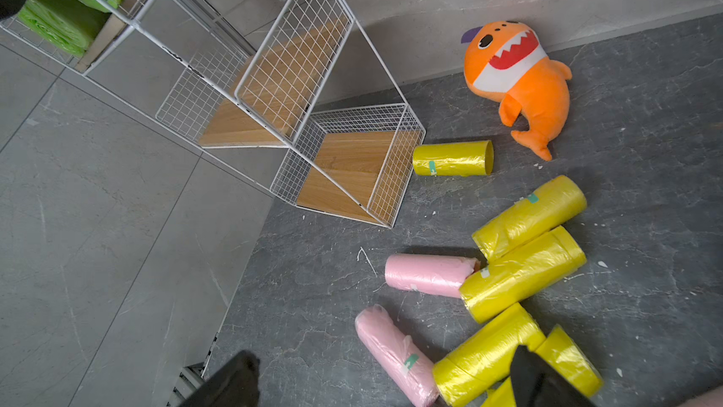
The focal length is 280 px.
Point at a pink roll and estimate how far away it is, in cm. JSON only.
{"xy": [407, 365], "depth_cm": 36.1}
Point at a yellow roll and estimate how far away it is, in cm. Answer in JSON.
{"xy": [556, 201], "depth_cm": 34.7}
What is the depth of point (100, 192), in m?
0.549
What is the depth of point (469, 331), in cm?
38.2
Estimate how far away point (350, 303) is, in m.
0.499
